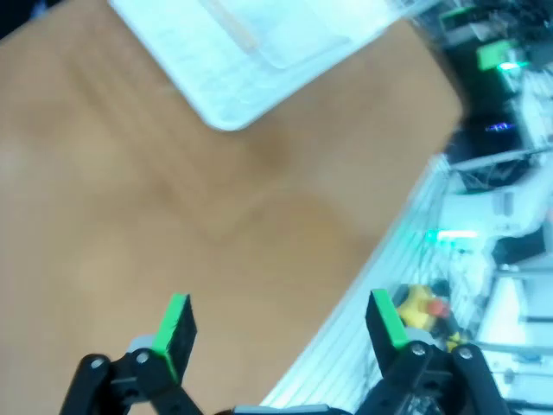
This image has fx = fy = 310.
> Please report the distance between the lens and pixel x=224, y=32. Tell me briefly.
Roughly 15.2 inches.
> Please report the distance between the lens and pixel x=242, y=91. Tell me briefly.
Roughly 15.2 inches.
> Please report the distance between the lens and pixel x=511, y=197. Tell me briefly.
Roughly 21.5 inches.
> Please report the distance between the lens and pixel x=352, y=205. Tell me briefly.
Roughly 18.0 inches.
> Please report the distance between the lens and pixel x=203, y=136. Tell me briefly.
Roughly 14.1 inches.
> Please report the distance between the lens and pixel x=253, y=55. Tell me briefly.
Roughly 15.8 inches.
